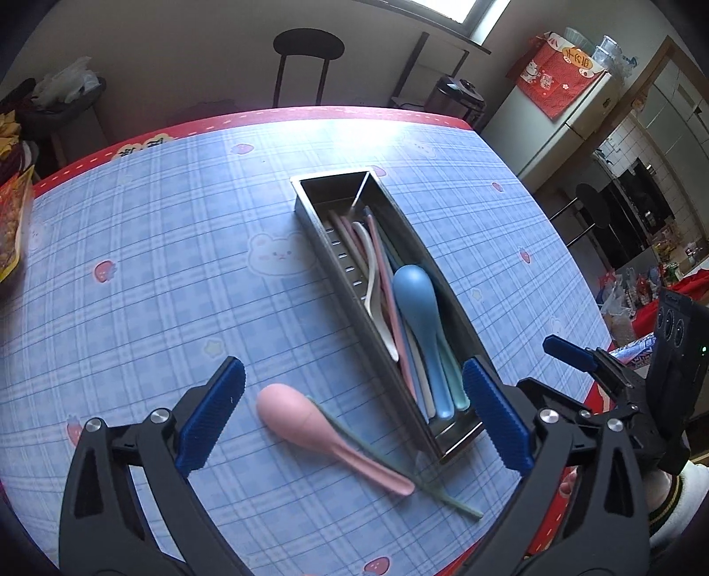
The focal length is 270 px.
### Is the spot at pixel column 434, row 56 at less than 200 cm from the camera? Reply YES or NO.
YES

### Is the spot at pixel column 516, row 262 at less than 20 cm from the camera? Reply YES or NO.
NO

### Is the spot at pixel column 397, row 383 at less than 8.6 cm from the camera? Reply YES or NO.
NO

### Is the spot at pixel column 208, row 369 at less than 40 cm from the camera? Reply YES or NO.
YES

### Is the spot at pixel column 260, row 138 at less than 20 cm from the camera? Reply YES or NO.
NO

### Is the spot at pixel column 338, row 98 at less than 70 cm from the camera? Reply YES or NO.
NO

